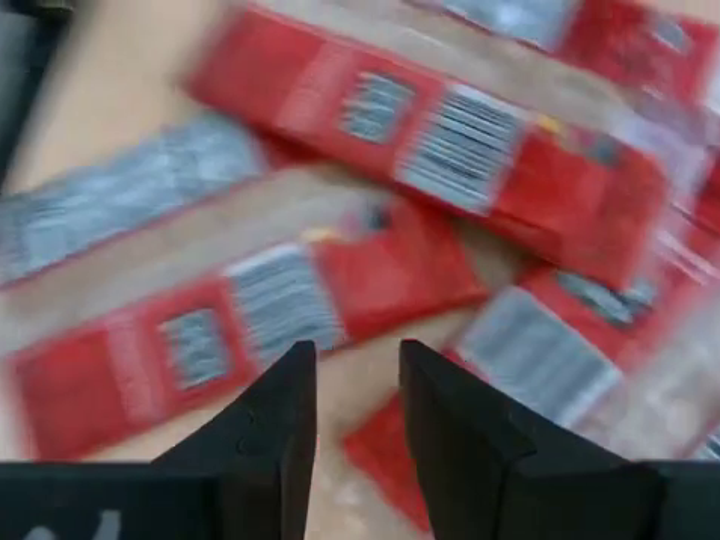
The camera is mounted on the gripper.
> If you measured the red popcorn bag at (520,171) with a tape, what would you get along its longest side? Use centimeters. Leave out the unit.
15.7
> distance from camera to the barcode at (529,353)? Use centimeters. Leave out the unit.
14.4
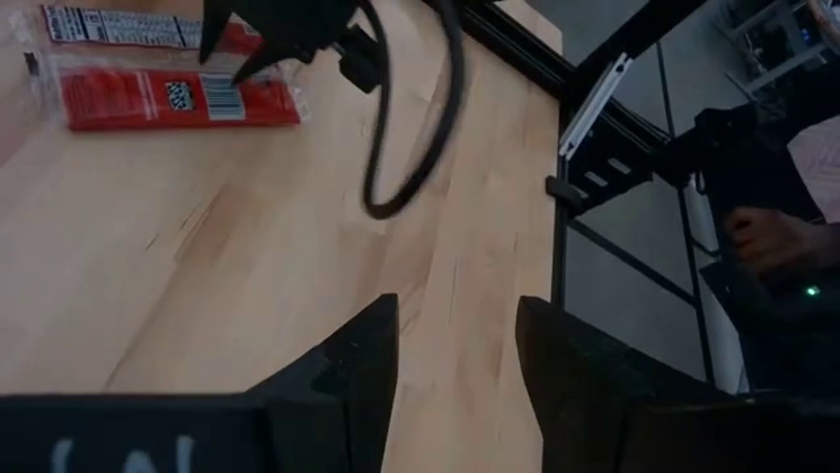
> distance from camera to the barcode at (226,107)? Use centimeters. Leave out the unit.
33.4
